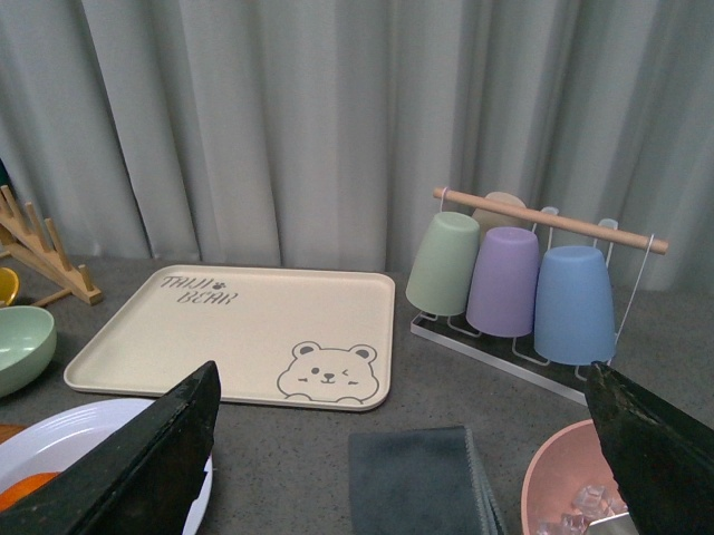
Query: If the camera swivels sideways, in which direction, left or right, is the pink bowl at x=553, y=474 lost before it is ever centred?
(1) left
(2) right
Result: 1
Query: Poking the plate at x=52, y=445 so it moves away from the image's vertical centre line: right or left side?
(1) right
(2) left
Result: 1
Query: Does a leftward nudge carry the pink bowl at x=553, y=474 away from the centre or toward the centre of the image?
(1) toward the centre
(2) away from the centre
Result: 1
